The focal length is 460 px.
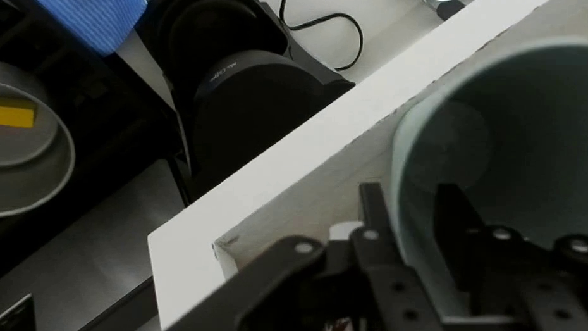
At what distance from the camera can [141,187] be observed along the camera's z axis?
65.8cm

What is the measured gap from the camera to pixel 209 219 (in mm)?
259

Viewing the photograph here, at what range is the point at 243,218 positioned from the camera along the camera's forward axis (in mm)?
247

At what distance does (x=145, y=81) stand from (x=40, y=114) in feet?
0.480

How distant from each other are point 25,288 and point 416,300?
2.306 ft

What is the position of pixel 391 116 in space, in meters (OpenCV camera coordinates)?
(0.052, -0.026, 0.243)

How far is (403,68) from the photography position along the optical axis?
0.843 ft

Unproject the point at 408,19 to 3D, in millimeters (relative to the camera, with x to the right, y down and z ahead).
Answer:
(194, -248, 775)

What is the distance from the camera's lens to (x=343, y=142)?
0.245m

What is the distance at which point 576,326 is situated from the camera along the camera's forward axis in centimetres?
8.2

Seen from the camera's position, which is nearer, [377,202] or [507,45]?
[377,202]

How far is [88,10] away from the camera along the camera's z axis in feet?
2.004

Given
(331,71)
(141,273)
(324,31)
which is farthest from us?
(324,31)

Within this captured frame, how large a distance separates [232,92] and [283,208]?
0.215m

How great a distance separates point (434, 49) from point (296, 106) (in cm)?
22.1

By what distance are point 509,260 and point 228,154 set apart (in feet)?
1.243

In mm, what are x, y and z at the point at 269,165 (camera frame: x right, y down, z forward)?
(-14, 0, 262)

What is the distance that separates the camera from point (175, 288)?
240mm

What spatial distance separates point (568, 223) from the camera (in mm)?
176

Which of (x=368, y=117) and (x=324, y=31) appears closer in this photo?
(x=368, y=117)

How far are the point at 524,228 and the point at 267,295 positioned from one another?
0.462 feet

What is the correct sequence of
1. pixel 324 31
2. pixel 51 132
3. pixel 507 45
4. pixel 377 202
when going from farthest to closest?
pixel 324 31 → pixel 51 132 → pixel 507 45 → pixel 377 202

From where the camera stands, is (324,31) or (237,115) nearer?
(237,115)
